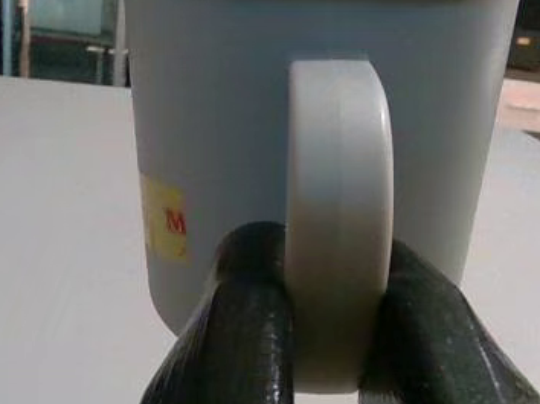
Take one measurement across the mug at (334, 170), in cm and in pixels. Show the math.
Real span: about 7.4 cm
Edge pixels: (141, 170), (482, 170)
Span in pixels = 482 - 141 = 341 px
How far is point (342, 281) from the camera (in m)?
0.074
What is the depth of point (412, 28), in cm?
9.8
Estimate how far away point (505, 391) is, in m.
0.063
